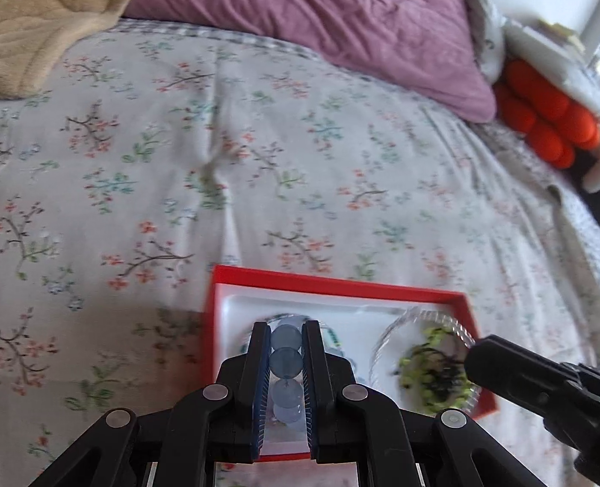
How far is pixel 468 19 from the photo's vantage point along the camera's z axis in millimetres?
566

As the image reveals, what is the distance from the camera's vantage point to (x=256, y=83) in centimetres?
29.8

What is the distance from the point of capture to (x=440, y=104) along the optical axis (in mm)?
573

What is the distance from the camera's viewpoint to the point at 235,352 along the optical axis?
0.14 meters

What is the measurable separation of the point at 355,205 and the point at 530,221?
1.123 ft

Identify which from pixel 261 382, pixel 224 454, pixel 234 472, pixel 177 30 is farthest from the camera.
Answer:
pixel 177 30

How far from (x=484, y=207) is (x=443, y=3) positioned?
0.53 m

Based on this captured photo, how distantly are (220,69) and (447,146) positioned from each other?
12.67 inches

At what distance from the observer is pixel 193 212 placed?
223 mm

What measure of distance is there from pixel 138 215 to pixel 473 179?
16.33 inches

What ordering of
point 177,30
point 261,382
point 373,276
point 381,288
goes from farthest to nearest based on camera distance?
1. point 177,30
2. point 373,276
3. point 381,288
4. point 261,382

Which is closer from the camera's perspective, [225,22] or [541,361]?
[541,361]

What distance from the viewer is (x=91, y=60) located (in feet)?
0.80

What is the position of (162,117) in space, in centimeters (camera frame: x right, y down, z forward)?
(-12.2, -11.3, 24.6)

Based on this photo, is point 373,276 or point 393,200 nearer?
point 373,276

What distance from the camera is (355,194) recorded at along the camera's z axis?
0.30m

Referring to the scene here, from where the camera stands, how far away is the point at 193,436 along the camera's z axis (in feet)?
0.20

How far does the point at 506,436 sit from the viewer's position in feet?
0.65

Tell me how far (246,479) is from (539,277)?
1.467 feet

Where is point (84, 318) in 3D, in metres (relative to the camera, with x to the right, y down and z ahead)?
(-0.126, 0.044, 0.149)

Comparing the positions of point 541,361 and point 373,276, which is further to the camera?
point 373,276

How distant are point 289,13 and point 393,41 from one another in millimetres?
207

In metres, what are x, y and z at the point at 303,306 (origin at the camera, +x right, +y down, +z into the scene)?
(0.002, 0.035, 0.173)
